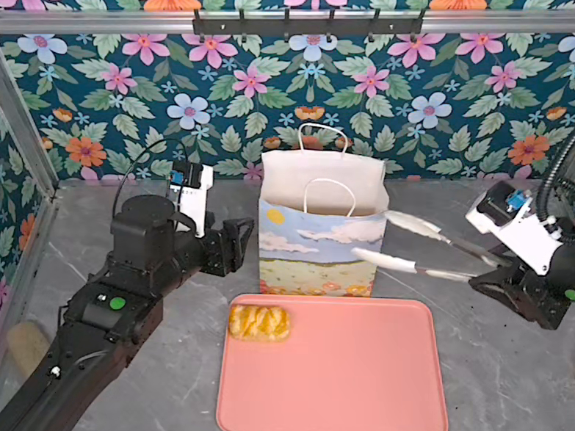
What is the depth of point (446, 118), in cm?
113.9
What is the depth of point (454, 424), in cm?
88.6
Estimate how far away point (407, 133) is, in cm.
117.0
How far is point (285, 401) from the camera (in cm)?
90.9
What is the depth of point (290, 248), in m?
0.907
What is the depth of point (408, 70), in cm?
104.6
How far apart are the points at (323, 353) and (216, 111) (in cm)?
54.1
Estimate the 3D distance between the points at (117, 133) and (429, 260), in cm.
71.4
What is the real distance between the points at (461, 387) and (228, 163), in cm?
67.8
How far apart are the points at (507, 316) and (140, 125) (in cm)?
84.1
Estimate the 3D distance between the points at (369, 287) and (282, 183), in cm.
25.6
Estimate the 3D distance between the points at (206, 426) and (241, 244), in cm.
35.4
